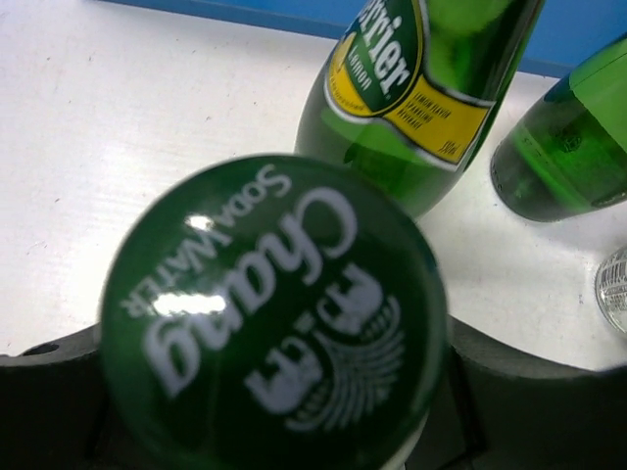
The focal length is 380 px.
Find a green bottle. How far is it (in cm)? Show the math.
Location: (404, 102)
Opposite edges: (345, 35), (494, 117)
Size in the image = sqrt((494 - 345)^2 + (117 - 35)^2) = 170 px
Real size: about 4.8 cm
Distance from the camera = focal length * real size / size in the image = 380 * 4.8 / 170 = 10.7 cm
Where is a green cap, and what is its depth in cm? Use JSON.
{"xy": [272, 313], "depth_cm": 6.8}
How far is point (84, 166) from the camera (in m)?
0.20
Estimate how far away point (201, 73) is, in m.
0.23
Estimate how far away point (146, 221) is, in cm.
7.7
